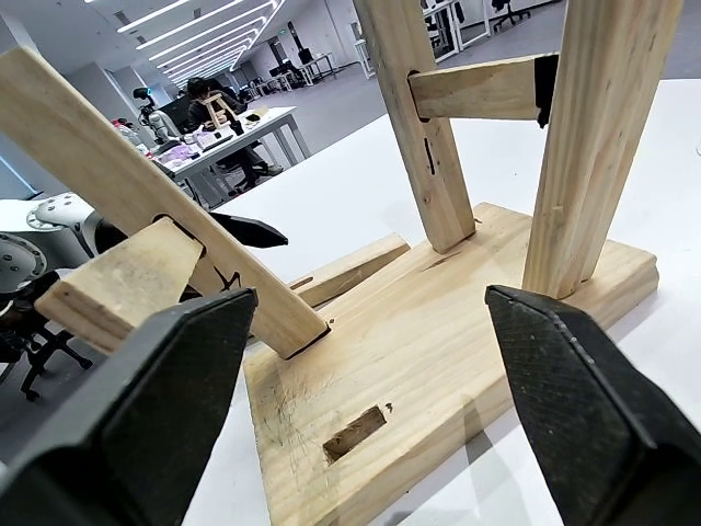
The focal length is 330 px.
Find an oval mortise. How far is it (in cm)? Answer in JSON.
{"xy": [370, 421], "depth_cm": 17.2}
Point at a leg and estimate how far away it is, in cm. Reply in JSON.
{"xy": [617, 41], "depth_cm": 9.7}
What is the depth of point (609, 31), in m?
0.095
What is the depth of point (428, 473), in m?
0.163
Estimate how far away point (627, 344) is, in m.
0.174
